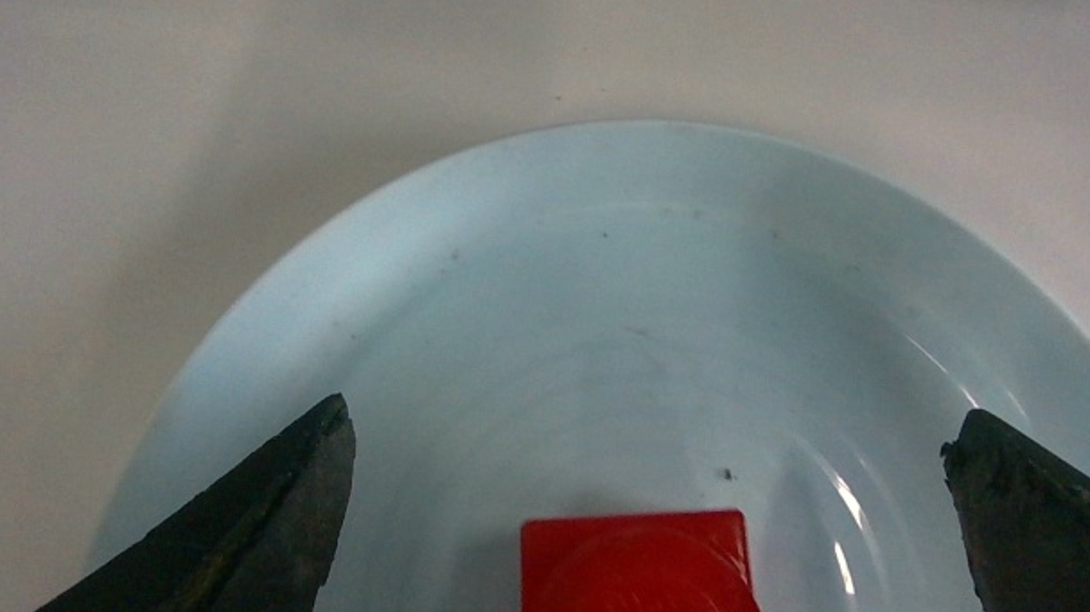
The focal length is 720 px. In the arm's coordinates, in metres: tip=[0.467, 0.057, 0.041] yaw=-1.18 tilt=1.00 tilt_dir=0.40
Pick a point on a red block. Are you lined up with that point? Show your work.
Red block: at (643, 593)
Where the gripper would land if lowered straight down: (639, 470)
Offset right in the image ≈ -0.003 m
Offset up in the image ≈ -0.023 m
Image right, in the arm's axes = (cos(yaw), sin(yaw)) = (cos(-1.18), sin(-1.18)) = (0.381, -0.925)
Image up, in the arm's axes = (-sin(yaw), cos(yaw)) = (0.925, 0.381)
Move = offset right * image right + offset up * image up = -0.003 * (0.381, -0.925) + (-0.023) * (0.925, 0.381) = (-0.022, -0.006) m
Goal = tip + move = (0.467, 0.057) + (-0.022, -0.006) = (0.445, 0.051) m
Distance to move = sqrt((-0.022)^2 + (-0.006)^2) = 0.023 m
Lined up (within 0.02 m)? 0.023 >= 0.02, so no
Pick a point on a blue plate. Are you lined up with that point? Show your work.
Blue plate: at (627, 282)
Where the gripper would land if lowered straight down: (639, 470)
Offset right in the image ≈ -0.003 m
Offset up in the image ≈ 0.037 m
Image right, in the arm's axes = (cos(yaw), sin(yaw)) = (cos(-1.18), sin(-1.18)) = (0.381, -0.925)
Image up, in the arm's axes = (-sin(yaw), cos(yaw)) = (0.925, 0.381)
Move = offset right * image right + offset up * image up = -0.003 * (0.381, -0.925) + 0.037 * (0.925, 0.381) = (0.033, 0.017) m
Goal = tip + move = (0.467, 0.057) + (0.033, 0.017) = (0.500, 0.074) m
Distance to move = sqrt(0.033^2 + 0.017^2) = 0.037 m
Lined up (within 0.02 m)? 0.037 >= 0.02, so no
